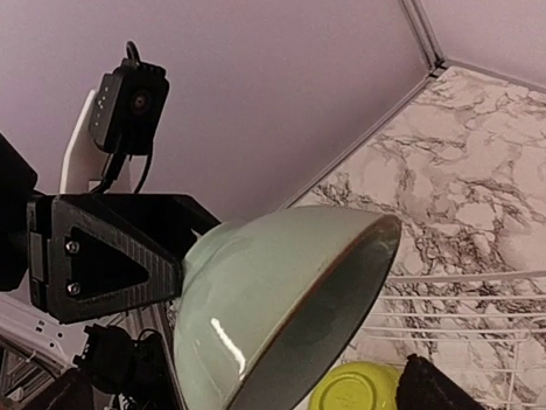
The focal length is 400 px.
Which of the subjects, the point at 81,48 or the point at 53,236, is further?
the point at 81,48

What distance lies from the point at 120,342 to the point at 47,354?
0.341 ft

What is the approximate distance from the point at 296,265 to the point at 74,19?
54.2 cm

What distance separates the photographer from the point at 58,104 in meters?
0.523

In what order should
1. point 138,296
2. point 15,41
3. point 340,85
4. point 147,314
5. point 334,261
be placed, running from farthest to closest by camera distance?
point 340,85 > point 147,314 > point 15,41 > point 138,296 > point 334,261

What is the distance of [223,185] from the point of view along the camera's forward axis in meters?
0.692

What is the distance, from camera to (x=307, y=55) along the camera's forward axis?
0.653m

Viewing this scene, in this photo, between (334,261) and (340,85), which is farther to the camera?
(340,85)

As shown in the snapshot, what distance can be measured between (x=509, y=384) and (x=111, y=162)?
0.401 metres

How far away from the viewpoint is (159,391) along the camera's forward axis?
0.533 metres

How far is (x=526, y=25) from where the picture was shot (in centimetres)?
48.0

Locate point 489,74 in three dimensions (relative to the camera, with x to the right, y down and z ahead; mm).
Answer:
(390, -226, 623)

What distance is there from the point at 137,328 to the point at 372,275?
58.2 cm

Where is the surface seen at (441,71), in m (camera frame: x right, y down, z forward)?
(0.338, -0.258, 0.722)

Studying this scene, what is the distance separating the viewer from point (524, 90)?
1.792 feet

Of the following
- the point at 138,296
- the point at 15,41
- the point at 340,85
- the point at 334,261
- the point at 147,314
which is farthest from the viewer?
the point at 340,85

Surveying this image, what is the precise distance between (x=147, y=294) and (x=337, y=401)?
26.5cm

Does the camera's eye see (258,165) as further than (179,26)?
Yes

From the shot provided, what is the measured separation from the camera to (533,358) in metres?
0.328

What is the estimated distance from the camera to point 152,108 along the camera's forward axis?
0.220 metres

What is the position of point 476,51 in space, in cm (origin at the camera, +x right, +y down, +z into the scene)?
(37.4, -27.0, 63.1)

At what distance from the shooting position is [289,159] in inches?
28.51

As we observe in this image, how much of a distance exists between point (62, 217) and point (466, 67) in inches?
28.59
